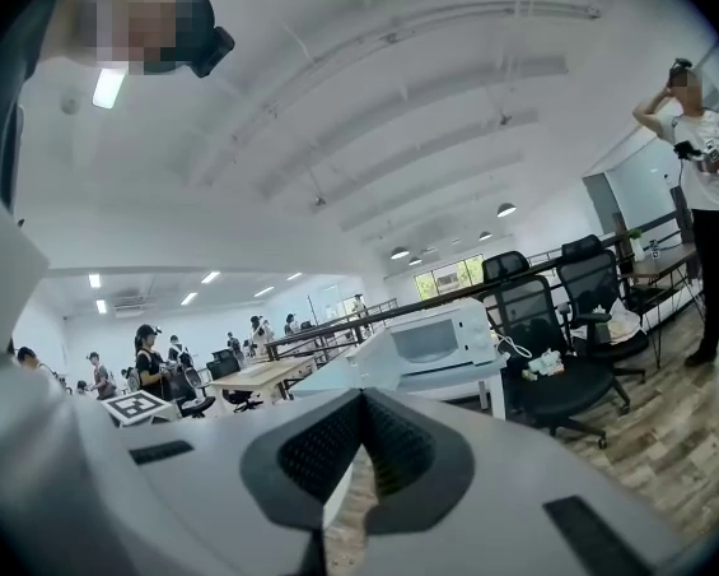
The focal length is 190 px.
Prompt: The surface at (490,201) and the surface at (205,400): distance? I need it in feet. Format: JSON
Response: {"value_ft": 26.0}

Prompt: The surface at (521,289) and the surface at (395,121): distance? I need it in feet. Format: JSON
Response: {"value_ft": 10.2}

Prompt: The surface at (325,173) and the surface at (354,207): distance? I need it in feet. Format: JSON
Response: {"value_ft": 5.0}

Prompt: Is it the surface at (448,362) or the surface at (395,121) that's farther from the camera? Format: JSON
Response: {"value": "surface at (395,121)"}

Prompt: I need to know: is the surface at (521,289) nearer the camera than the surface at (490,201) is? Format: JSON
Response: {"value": true}

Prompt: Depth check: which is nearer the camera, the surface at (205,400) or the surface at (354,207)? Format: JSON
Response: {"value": "surface at (205,400)"}

